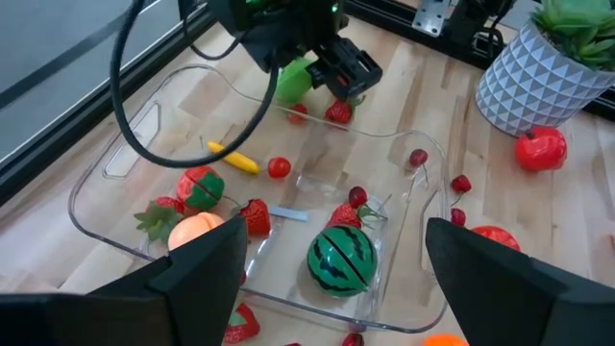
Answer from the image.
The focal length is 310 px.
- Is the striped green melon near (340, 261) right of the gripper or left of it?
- Right, that's it.
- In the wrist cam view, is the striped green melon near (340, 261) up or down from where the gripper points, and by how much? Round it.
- Go 10 centimetres down.
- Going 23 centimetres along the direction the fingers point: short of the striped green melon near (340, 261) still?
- No
